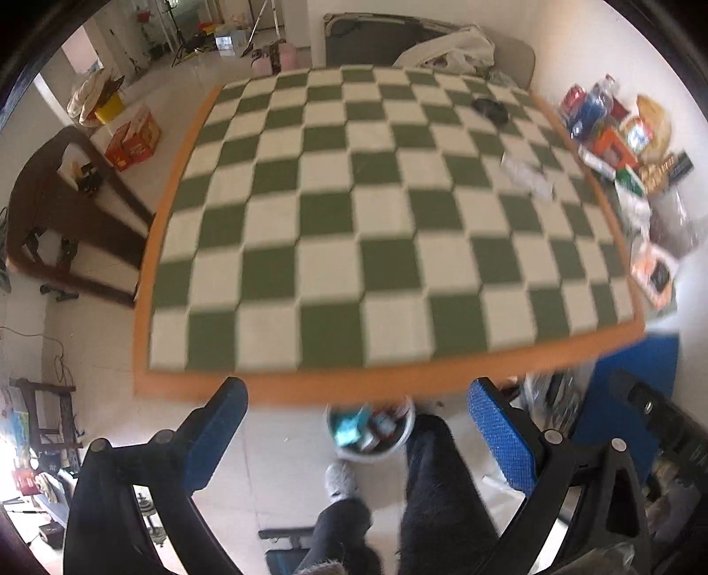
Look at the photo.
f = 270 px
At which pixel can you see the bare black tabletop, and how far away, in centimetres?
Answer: not in frame
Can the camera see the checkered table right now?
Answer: yes
